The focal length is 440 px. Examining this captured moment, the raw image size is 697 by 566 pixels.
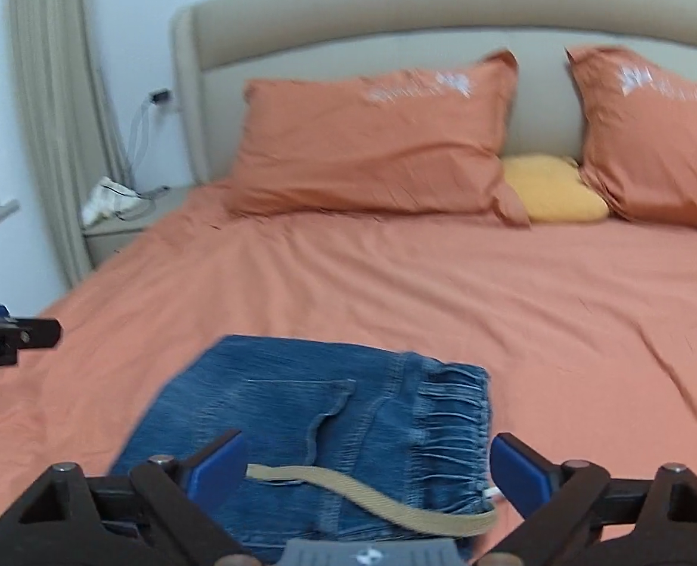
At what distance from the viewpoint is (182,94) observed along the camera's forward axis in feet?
4.106

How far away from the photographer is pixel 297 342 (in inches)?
18.98

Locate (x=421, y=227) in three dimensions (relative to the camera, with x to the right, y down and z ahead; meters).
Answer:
(0.136, -0.106, 0.828)

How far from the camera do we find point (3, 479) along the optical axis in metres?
0.373

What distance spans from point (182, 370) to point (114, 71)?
1504mm

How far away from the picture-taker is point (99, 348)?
599 mm

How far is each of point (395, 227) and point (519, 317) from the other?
364 mm

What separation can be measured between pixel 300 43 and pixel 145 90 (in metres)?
0.687

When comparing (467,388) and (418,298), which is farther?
(418,298)

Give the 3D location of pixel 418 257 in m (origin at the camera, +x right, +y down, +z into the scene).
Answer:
(0.113, -0.043, 0.717)

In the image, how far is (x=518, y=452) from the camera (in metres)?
0.103

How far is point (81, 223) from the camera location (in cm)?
139.5

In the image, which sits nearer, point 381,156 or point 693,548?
point 693,548

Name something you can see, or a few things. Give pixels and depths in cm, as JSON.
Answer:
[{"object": "tan drawstring", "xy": [382, 504], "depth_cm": 27.8}]

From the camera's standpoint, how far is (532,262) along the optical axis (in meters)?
0.644

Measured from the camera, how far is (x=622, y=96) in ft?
2.391

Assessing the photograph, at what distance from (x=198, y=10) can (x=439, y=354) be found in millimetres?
1255
